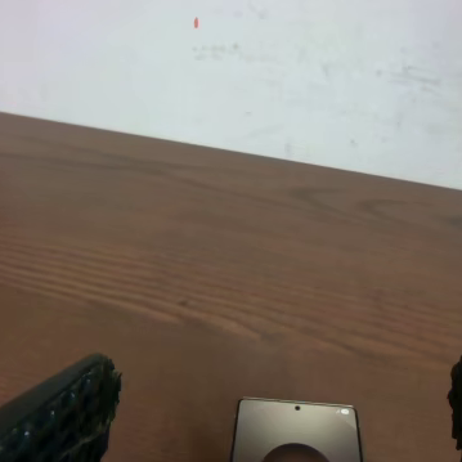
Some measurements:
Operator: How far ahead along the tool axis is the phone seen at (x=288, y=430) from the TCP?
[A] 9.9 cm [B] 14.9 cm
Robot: A
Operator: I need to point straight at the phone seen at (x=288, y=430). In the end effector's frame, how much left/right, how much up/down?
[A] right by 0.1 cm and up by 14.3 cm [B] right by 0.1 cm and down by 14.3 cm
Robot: B
